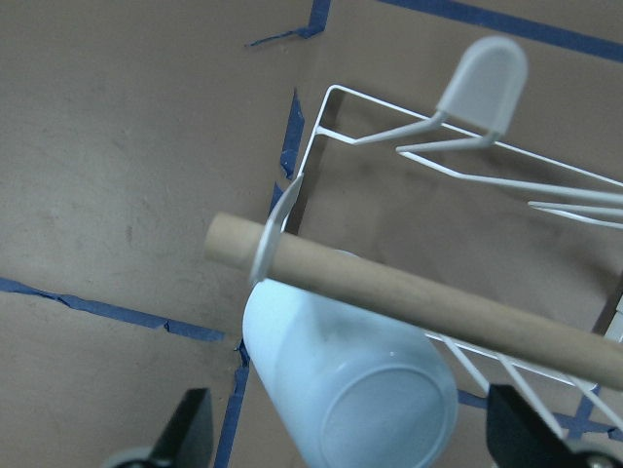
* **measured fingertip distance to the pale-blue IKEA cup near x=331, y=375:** 21 mm
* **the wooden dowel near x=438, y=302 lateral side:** right
